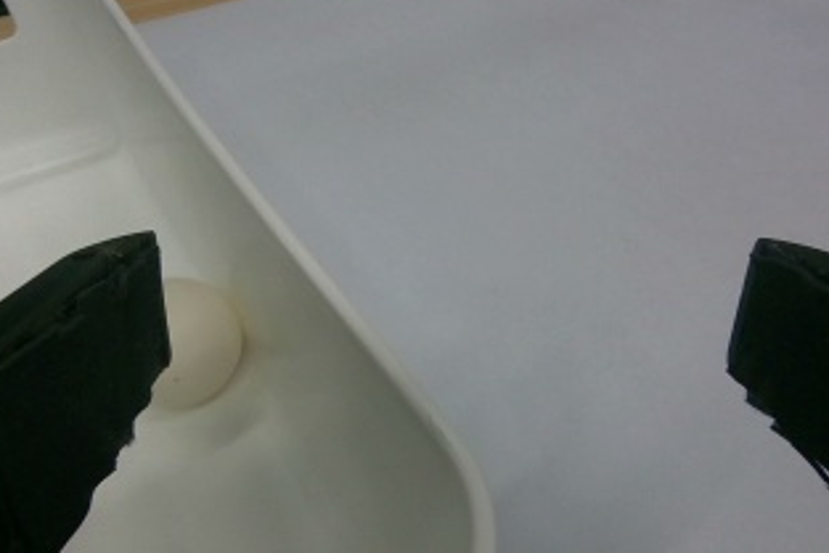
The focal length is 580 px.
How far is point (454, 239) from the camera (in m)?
0.250
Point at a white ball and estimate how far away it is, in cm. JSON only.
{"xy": [205, 329], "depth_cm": 18.0}
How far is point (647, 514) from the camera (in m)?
0.175
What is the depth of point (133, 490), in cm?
17.3
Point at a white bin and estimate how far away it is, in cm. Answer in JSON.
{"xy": [25, 149], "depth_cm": 26.5}
